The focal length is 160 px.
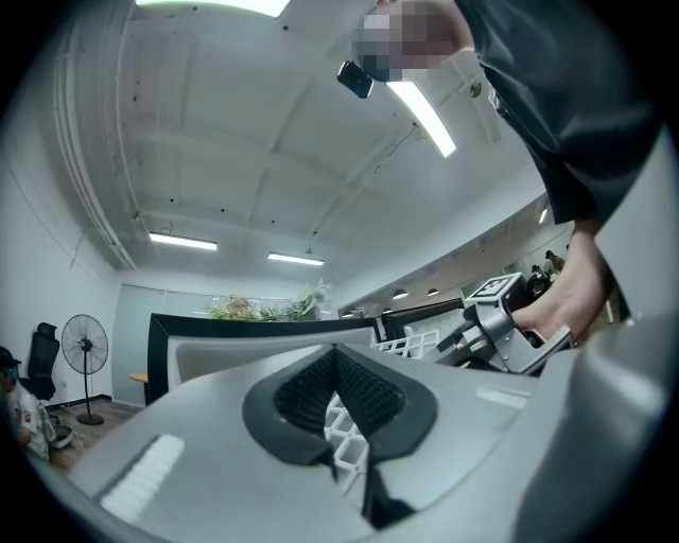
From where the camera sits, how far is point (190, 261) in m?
3.380

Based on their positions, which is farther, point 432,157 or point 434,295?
point 434,295

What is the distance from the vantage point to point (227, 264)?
4053mm

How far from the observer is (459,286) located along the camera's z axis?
13.476 ft

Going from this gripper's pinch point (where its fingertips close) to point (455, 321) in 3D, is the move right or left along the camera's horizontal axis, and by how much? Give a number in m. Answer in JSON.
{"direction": "right", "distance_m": 0.407}

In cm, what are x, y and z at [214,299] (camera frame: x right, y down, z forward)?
(-318.1, 74.6, 349.2)

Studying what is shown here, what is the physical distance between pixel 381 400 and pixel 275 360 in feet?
0.206

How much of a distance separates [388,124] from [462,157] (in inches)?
68.08

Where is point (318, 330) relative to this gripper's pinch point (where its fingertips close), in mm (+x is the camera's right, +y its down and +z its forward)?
(-42, 49, 154)

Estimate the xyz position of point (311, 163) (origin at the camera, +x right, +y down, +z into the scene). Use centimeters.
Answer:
(-49.0, -192.7, 255.2)

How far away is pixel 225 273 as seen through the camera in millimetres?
3940

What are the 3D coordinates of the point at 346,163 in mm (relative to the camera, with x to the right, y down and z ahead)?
(145, -2005, 2673)

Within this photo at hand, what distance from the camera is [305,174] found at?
107.30 inches

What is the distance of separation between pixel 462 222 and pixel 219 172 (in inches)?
198.31

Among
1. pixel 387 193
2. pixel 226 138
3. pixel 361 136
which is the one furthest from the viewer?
pixel 387 193

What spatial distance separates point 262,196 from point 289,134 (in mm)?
1361

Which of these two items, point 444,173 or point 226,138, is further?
point 444,173

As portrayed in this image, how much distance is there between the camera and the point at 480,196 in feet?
8.956

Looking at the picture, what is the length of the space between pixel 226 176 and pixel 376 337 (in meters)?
3.394

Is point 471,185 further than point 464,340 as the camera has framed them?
Yes

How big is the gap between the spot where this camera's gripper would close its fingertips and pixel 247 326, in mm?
148

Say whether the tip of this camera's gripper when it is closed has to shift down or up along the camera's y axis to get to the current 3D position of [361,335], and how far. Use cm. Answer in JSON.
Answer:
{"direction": "down", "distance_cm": 9.6}

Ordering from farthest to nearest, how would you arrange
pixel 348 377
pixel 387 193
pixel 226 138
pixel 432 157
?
pixel 387 193, pixel 432 157, pixel 226 138, pixel 348 377

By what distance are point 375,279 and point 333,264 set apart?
1.703 meters

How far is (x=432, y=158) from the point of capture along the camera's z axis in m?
2.522

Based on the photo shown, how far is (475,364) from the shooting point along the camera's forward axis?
0.423 ft

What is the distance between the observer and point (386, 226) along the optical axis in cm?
440.2
